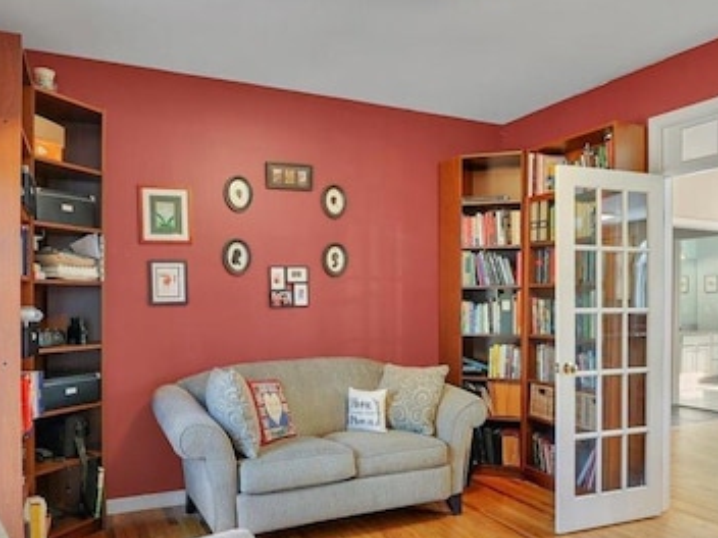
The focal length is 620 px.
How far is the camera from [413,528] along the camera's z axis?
3.33 metres

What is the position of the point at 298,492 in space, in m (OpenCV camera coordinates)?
(-0.31, 1.16, 3.13)

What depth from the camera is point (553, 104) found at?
452cm

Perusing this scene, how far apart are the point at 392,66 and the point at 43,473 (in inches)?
118

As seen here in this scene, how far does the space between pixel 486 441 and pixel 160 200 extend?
2.74m

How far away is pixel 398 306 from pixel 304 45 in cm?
189

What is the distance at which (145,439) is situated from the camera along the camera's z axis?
372 centimetres

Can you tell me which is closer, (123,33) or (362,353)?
(123,33)

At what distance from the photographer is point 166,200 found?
3.86m

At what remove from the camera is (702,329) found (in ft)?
23.4

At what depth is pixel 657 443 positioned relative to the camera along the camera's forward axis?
136 inches

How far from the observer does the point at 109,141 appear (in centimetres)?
376

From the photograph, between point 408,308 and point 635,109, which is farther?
point 408,308

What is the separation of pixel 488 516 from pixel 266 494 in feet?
4.41

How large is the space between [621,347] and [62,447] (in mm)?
3176

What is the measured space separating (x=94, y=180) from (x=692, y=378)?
670cm

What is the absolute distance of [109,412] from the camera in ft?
11.9

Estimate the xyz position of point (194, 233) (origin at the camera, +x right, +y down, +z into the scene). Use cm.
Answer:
(-101, -21, 392)

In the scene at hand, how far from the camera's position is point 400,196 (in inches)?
180

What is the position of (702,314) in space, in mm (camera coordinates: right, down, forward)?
(4092, 558, 7165)
